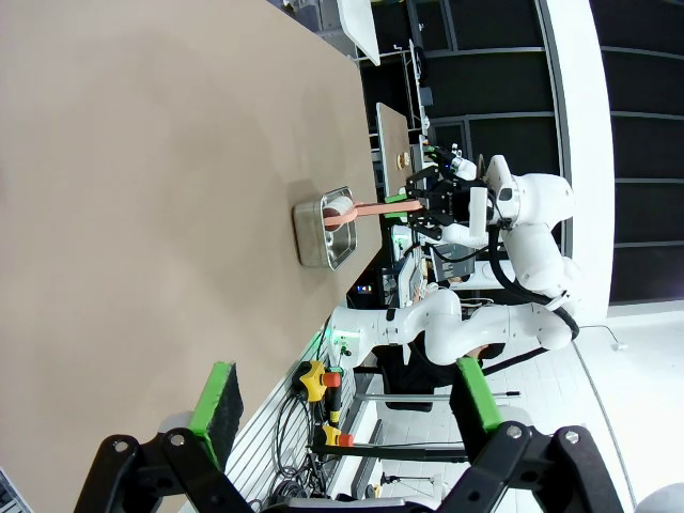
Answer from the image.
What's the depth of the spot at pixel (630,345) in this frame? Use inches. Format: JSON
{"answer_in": 126.9}
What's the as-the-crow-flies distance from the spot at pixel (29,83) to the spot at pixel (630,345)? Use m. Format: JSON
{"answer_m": 4.567}
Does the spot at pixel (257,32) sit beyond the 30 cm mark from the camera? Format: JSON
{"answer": true}
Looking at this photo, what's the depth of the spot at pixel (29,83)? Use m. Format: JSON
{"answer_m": 0.191}
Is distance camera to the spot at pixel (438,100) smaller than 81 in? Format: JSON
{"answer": false}
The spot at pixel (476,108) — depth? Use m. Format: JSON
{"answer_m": 4.177}
